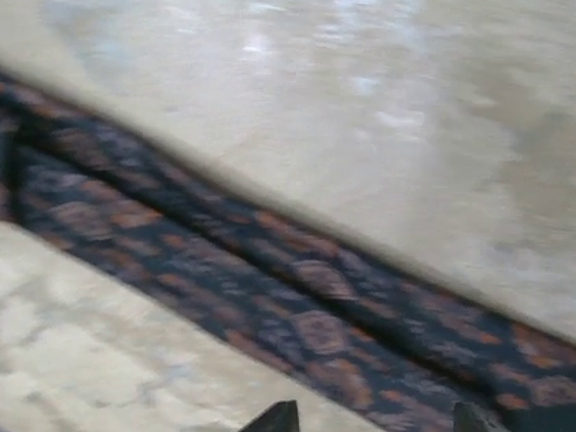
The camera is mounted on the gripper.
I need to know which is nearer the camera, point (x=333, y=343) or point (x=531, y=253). point (x=531, y=253)
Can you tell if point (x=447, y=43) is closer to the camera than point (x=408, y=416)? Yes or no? Yes.
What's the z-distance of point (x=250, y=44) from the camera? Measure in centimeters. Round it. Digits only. 17
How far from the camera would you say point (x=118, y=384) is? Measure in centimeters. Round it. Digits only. 28
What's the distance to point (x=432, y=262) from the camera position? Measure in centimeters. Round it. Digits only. 18
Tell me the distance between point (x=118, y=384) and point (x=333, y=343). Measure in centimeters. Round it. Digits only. 12
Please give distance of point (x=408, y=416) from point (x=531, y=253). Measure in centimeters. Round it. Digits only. 8
